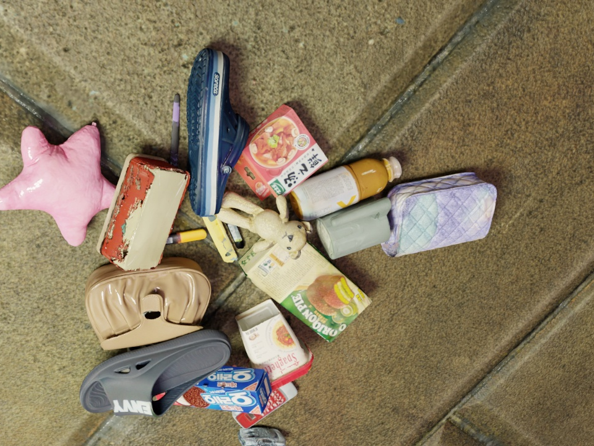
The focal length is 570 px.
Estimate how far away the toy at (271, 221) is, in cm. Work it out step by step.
Opposite edges: (218, 215), (311, 230)
Actual span across the line of sight ≈ 15.2 cm
Apparent span = √((311 − 218)² + (230 − 215)²) = 94 px
Depth = focal length × actual span ÷ apparent span = 570 × 15.2 ÷ 94 = 92.2 cm
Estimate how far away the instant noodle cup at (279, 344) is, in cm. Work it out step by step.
Opposite edges: (246, 310), (297, 378)
Actual span across the line of sight ≈ 15.4 cm
Apparent span = √((297 − 246)² + (378 − 310)²) = 85 px
Depth = focal length × actual span ÷ apparent span = 570 × 15.4 ÷ 85 = 103.3 cm
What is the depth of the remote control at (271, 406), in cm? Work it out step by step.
Opposite edges: (236, 421), (296, 389)
Actual span across the line of sight ≈ 13.7 cm
Apparent span = √((296 − 236)² + (421 − 389)²) = 68 px
Depth = focal length × actual span ÷ apparent span = 570 × 13.7 ÷ 68 = 114.8 cm
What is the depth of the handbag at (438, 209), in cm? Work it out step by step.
Opposite edges: (388, 218), (496, 197)
Actual span across the line of sight ≈ 19.9 cm
Apparent span = √((496 − 388)² + (218 − 197)²) = 110 px
Depth = focal length × actual span ÷ apparent span = 570 × 19.9 ÷ 110 = 103.1 cm
